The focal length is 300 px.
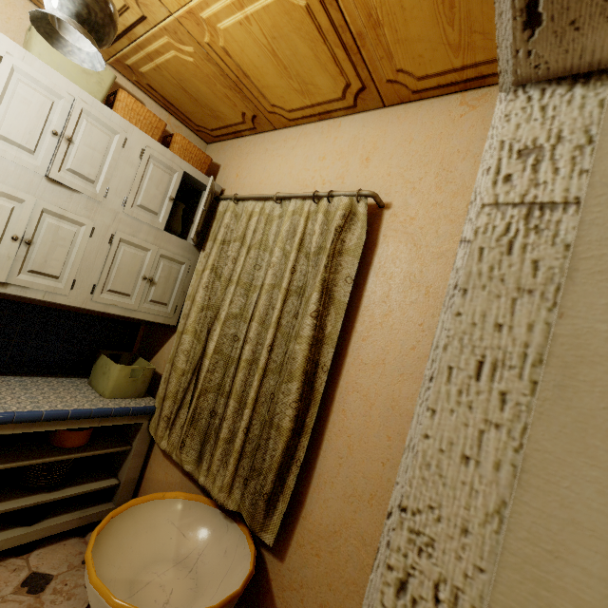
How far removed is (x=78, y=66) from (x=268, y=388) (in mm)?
1991

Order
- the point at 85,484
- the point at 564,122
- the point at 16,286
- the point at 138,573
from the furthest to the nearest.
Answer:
the point at 85,484, the point at 16,286, the point at 138,573, the point at 564,122

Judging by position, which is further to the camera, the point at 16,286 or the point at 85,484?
the point at 85,484

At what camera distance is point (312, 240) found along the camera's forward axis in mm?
1670

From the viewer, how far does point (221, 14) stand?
144 cm

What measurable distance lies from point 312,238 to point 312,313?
458mm

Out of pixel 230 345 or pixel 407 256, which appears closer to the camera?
pixel 407 256

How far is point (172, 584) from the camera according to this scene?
1351 mm

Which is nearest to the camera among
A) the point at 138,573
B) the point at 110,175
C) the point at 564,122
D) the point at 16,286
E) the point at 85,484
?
the point at 564,122

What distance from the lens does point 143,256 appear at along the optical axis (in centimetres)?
199

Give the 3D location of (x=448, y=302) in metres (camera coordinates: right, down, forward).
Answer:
(0.31, 0.00, 0.64)

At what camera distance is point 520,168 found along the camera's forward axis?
0.49 m

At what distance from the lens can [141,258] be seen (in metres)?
1.96

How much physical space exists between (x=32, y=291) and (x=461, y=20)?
231cm

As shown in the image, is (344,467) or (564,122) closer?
(564,122)

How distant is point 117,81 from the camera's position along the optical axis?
2.09 metres

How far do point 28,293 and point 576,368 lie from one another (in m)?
2.14

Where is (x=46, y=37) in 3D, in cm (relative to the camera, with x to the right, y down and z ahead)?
(-85, -88, 100)

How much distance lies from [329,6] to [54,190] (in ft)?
5.16

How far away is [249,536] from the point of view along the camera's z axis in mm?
1496

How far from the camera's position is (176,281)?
2207 mm

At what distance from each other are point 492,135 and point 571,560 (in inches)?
29.4

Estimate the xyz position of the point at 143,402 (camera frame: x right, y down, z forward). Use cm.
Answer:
(-110, 67, 209)
